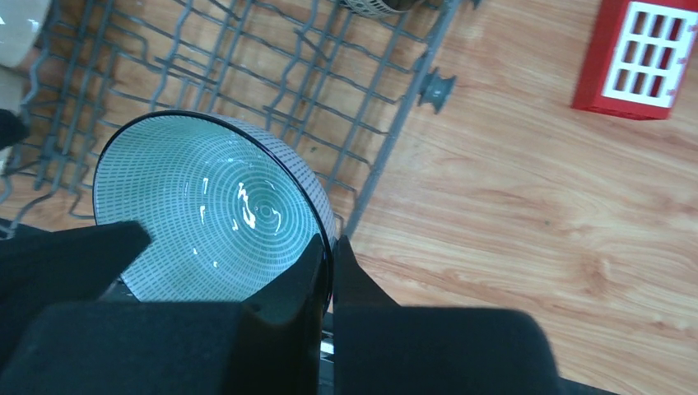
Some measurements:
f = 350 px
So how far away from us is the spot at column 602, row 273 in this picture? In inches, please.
It's roughly 13.6 inches from the lens.
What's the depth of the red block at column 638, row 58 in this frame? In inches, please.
Maybe 11.0 inches.
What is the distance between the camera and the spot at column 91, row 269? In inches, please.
The camera is 4.5 inches from the spot at column 91, row 269.
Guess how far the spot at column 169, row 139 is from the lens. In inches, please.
5.9 inches or so.
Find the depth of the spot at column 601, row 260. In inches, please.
Approximately 13.5 inches.
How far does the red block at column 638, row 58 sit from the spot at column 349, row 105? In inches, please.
That's roughly 9.3 inches.
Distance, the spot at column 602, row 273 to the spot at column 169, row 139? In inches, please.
Straight line: 15.6 inches.
